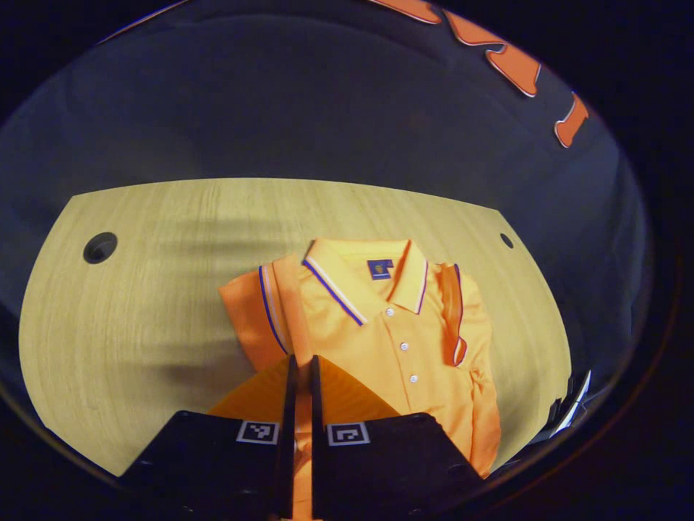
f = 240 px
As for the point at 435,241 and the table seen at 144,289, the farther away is the point at 435,241.
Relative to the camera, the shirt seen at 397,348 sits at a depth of 0.223 m.
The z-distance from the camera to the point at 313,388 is 0.100 m.
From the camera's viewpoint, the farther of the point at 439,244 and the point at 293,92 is the point at 439,244.
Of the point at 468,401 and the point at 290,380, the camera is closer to the point at 290,380.
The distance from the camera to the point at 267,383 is 0.098 m.
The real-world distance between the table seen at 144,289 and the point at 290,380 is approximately 0.181 m.
